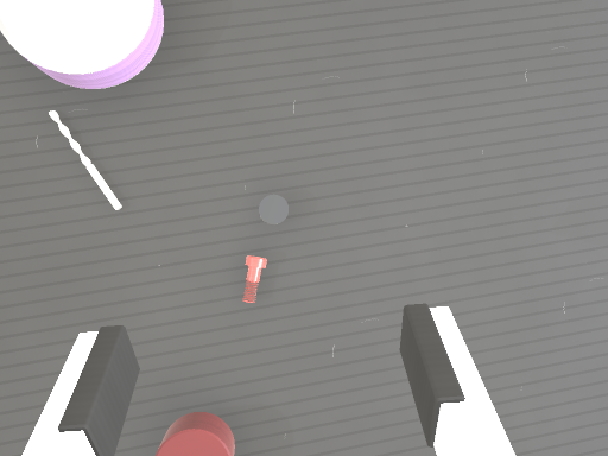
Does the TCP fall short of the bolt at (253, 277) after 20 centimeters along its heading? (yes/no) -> No.
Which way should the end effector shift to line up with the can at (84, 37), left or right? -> Left.
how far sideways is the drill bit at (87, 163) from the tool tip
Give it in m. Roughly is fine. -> 0.11 meters to the left.
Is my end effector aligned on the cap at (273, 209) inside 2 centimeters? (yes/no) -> No.
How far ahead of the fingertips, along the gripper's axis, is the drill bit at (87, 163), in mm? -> 166 millimeters.
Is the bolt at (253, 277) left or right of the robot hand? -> Left.
